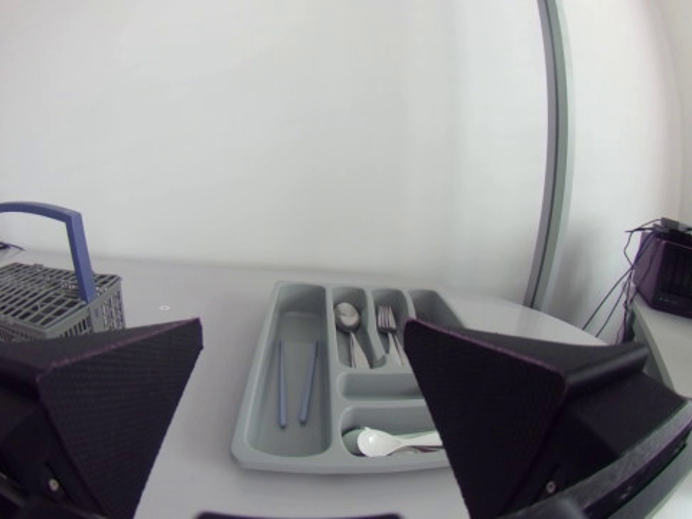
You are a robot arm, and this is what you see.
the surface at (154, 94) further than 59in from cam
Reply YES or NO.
NO

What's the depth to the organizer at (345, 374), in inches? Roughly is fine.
13in

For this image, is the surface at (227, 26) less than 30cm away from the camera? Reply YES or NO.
NO

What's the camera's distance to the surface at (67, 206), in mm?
679mm

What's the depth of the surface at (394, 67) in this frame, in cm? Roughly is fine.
71cm

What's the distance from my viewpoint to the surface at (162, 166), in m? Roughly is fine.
0.70m

